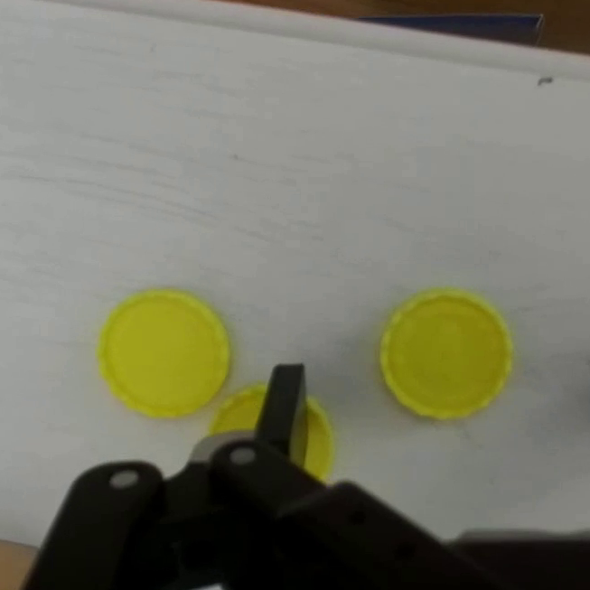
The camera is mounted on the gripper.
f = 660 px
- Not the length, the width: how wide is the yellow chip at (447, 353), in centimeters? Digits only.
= 3.2
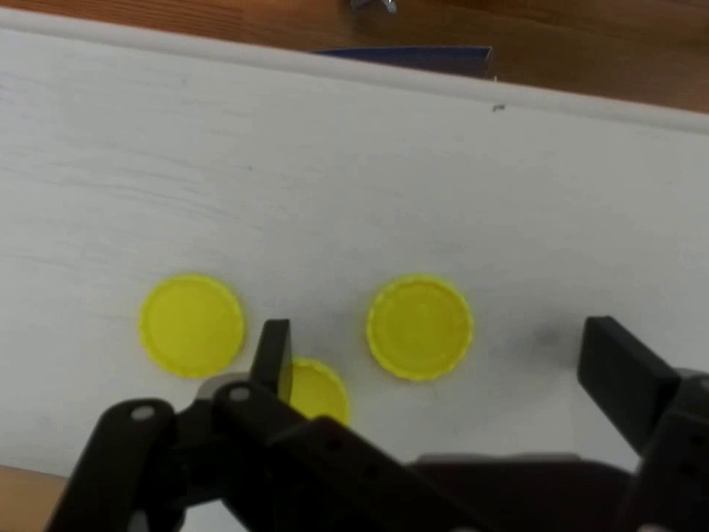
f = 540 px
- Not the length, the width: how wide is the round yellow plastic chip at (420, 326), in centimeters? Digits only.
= 3.2
